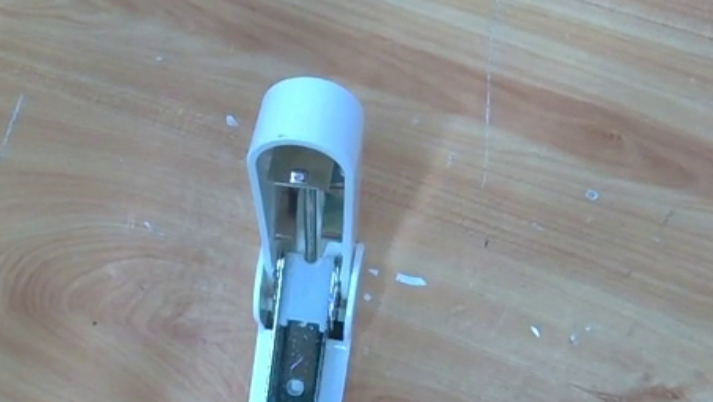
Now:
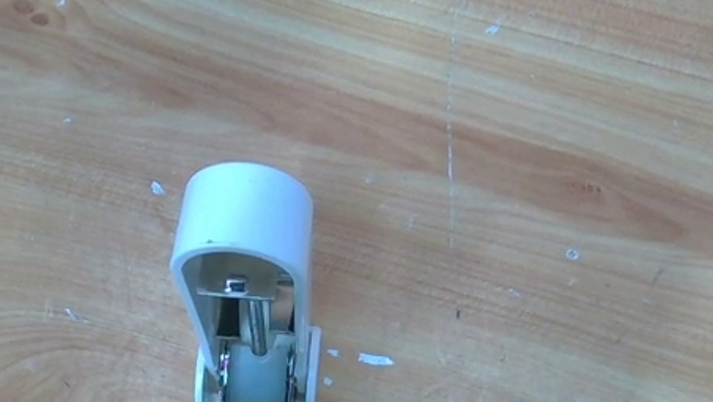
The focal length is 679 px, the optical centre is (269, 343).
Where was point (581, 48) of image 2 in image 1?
[611, 10]
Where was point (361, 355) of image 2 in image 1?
[398, 275]
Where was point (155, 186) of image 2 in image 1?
[229, 119]
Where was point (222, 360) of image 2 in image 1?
[278, 264]
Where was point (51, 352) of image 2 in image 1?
[130, 259]
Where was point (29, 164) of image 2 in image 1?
[123, 96]
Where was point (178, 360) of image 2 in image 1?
[239, 271]
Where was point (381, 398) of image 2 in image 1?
[413, 314]
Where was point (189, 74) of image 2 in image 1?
[265, 23]
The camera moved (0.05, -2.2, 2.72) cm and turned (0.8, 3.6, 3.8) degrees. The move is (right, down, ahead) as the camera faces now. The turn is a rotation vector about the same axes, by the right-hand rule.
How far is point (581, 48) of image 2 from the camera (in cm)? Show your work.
In image 1: (611, 10)
Lens distortion: small
With the camera's turn undone = (611, 10) rotated by (-0.8, -3.6, -3.8) degrees = (536, 11)
Parallax in x = 536 - 581 = -45 px
Pixels from centre = 536 - 269 = 267 px
Depth = (focal length * move right - pixels from centre * move ahead) / parallax = (679 * 0.05 - 267 * 2.72) / (-45) = (33.95 - 726.24) / (-45) = -692.29 / (-45) = 15.4 cm
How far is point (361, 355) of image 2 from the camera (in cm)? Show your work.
In image 1: (398, 275)
Lens distortion: small
With the camera's turn undone = (398, 275) rotated by (-0.8, -3.6, -3.8) degrees = (350, 278)
Parallax in y = 278 - 355 = -77 px
Pixels from centre = 278 - 343 = -65 px
Depth = (focal length * move down - pixels from centre * move ahead) / parallax = (679 * (-2.2) - (-65) * 2.72) / (-77) = (-1493.8 - (-176.8)) / (-77) = -1317 / (-77) = 17.1 cm
